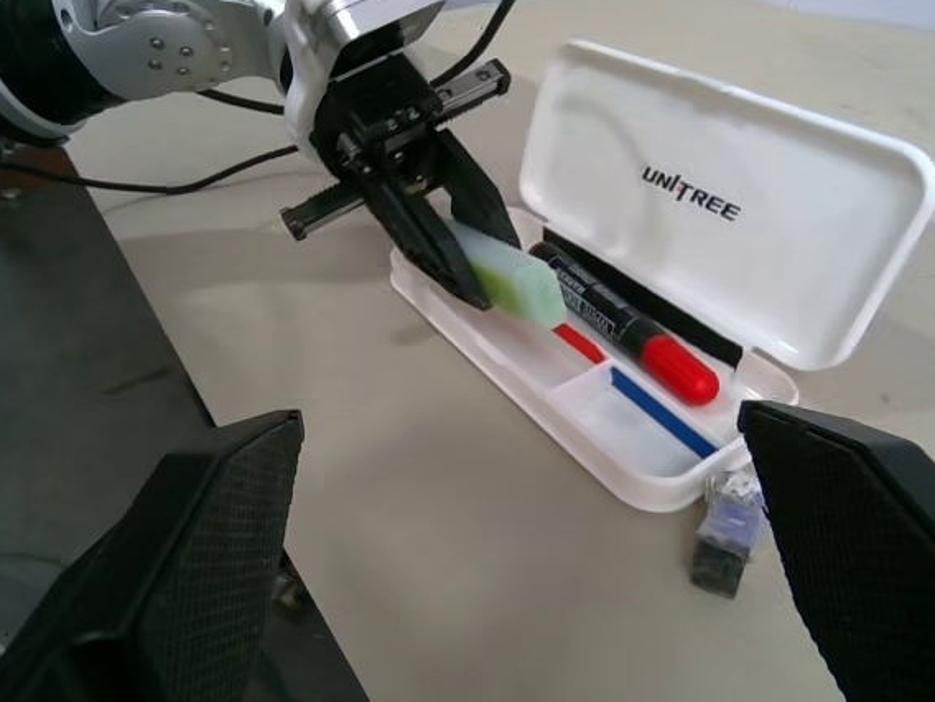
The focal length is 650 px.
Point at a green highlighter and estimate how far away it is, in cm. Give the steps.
Location: (507, 277)
Edge pixels: (489, 300), (515, 248)
Size in pixels = sqrt((515 - 489)**2 + (300 - 248)**2) = 58 px
Physical size ~ 2.2 cm
Distance = focal length * physical size / size in pixels = 650 * 2.2 / 58 = 24.7 cm
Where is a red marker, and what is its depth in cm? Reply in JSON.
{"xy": [623, 330], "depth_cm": 27.6}
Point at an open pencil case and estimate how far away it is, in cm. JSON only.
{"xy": [730, 208], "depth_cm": 26.2}
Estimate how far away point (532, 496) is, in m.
0.233
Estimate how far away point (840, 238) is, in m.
0.229
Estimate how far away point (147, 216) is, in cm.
41.1
